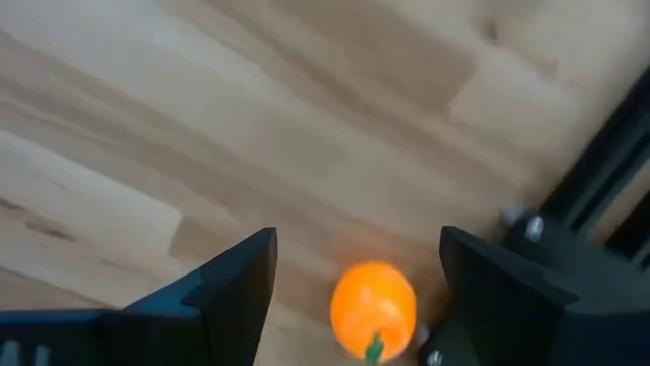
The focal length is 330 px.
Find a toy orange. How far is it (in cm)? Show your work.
Pixel: (373, 309)
Edge pixels: (341, 278), (406, 344)
Span in the image = √((406 - 341)² + (344 - 278)²) = 93 px
Real span ≈ 5.0 cm
Depth = focal length · real span / span in the image = 330 · 5.0 / 93 = 17.7 cm
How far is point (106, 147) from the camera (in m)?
0.198
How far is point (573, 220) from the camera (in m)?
0.189
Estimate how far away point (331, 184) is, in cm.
20.3
